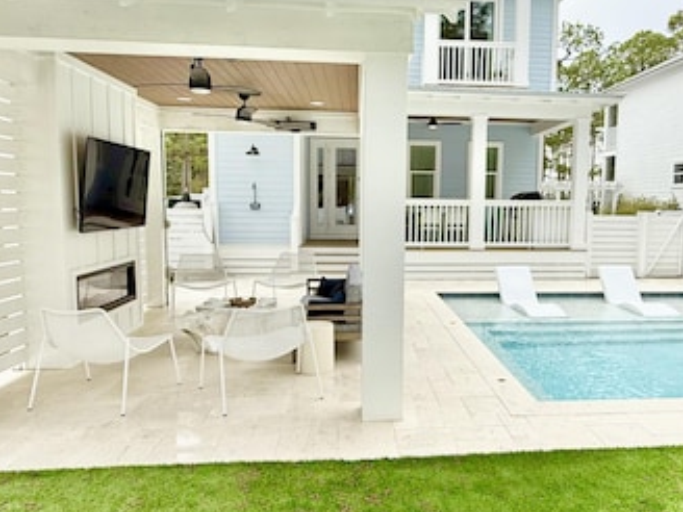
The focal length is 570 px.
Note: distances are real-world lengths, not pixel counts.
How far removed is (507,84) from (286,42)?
9.95m

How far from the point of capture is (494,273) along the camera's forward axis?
1171 cm

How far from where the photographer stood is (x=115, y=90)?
7294 millimetres

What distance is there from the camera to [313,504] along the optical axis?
3338 millimetres

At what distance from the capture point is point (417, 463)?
379 cm

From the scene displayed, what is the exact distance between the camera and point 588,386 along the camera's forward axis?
593 cm

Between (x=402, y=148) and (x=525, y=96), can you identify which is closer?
(x=402, y=148)

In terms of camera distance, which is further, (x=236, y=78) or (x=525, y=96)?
(x=525, y=96)

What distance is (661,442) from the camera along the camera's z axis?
391 centimetres

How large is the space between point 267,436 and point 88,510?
1.30m

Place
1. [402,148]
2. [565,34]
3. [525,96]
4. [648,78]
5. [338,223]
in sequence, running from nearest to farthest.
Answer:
[402,148] → [525,96] → [338,223] → [648,78] → [565,34]

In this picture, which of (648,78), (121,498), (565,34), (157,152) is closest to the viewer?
(121,498)

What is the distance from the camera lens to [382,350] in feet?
14.5

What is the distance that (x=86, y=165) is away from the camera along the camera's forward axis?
6.22m

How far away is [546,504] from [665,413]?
1971 millimetres

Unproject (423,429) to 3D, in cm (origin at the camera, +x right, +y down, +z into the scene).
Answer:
(66, 133, 432)

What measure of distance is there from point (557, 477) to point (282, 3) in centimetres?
354

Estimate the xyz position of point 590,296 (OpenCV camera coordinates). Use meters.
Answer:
(4.77, 0.76, 10.34)

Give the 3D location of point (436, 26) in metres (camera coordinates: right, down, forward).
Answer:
(2.22, -5.21, 12.77)

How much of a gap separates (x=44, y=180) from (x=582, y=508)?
18.2 ft

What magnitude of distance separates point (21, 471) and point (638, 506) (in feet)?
12.5

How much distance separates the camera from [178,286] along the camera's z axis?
908 centimetres

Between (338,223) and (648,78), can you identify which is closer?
(338,223)
